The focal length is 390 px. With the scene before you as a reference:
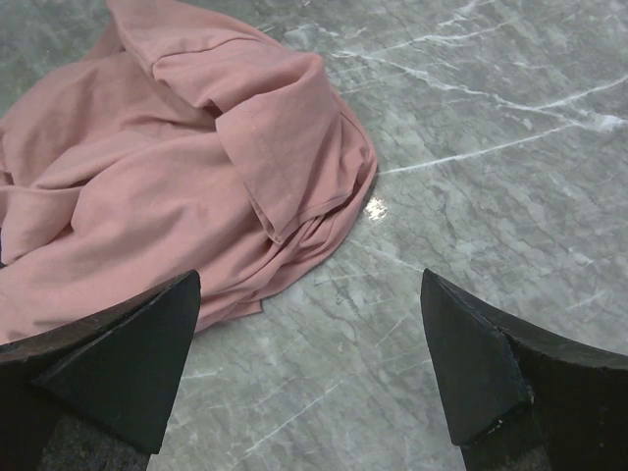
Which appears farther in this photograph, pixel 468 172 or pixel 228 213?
pixel 468 172

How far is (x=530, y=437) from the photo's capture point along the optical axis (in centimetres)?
7.1

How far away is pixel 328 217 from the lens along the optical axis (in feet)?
0.924

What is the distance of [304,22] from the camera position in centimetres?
33.5

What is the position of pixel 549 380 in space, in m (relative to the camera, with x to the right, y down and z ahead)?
(0.038, 0.025, 0.064)

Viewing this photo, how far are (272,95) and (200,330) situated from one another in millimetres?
183

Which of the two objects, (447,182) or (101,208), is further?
(447,182)

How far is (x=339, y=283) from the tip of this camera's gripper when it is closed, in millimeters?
142

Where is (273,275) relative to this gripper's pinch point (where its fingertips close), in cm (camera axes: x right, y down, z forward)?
(-2.9, 1.1, 12.3)

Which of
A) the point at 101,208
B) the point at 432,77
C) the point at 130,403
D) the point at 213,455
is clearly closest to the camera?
the point at 130,403

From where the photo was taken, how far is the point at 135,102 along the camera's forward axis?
0.328m

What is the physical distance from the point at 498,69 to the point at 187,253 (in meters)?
0.272

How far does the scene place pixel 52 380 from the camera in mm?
69

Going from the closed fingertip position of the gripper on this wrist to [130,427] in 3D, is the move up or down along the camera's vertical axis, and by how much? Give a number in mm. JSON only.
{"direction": "down", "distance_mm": 31}

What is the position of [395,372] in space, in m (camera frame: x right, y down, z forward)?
(0.053, 0.098, 0.271)

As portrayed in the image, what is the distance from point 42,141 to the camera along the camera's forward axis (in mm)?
329

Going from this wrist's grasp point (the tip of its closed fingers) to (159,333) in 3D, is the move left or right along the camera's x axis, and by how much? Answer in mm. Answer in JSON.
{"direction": "left", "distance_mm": 42}

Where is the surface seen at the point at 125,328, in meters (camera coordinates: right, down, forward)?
(-0.048, 0.023, 0.094)

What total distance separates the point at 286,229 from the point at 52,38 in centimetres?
32.6

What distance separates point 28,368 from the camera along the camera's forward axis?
0.064 meters

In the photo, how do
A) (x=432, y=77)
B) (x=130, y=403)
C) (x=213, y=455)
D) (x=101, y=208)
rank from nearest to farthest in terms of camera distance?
(x=130, y=403) → (x=101, y=208) → (x=213, y=455) → (x=432, y=77)

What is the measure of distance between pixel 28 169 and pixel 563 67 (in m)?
0.447

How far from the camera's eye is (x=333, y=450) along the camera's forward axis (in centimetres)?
26.8

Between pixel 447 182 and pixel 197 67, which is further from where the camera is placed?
pixel 447 182

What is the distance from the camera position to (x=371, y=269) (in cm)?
28.7

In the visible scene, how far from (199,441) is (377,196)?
0.226 metres

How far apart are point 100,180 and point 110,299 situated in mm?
81
